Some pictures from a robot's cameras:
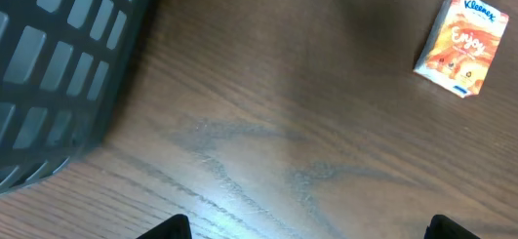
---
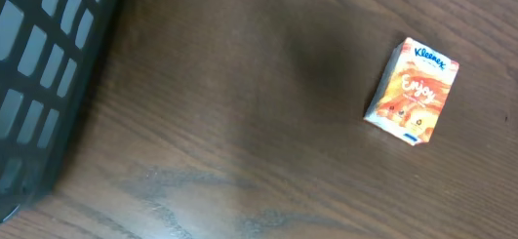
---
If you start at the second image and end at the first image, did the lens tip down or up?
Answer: Down
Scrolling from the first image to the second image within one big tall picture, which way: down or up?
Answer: Up
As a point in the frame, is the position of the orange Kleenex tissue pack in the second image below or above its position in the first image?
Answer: Below
